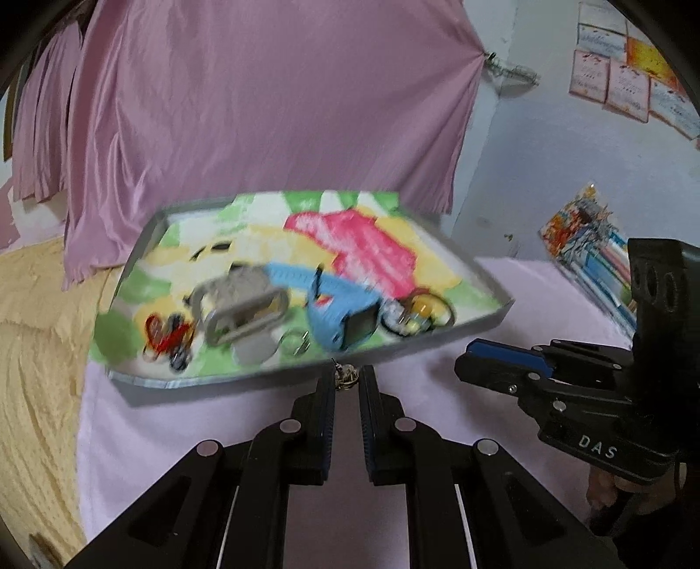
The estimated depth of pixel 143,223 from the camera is 21 in.
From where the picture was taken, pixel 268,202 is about 12 in away.
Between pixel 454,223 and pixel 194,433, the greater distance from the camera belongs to pixel 454,223.
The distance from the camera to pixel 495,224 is 47 in.
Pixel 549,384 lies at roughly 4 in from the camera.
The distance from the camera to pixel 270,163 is 31 in.
